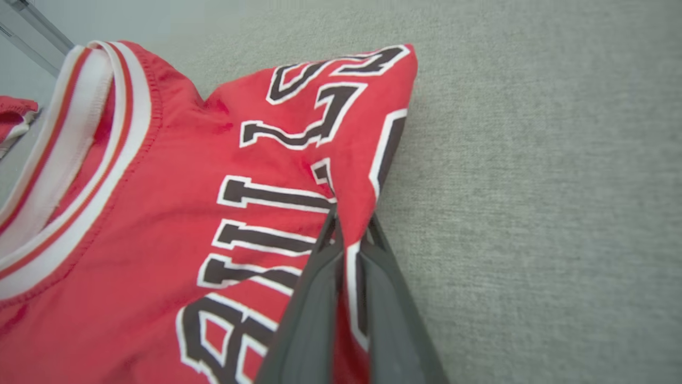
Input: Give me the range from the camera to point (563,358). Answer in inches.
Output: Around 3.0 in
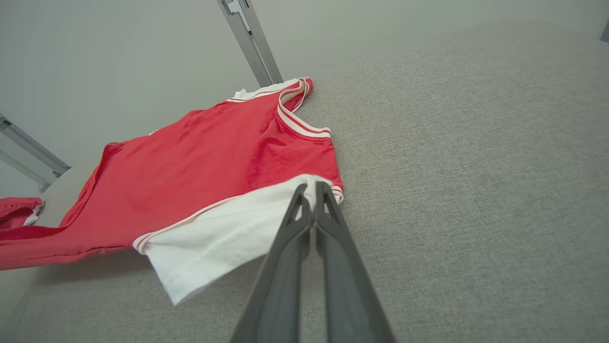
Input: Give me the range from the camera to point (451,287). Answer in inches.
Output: Around 5.7 in
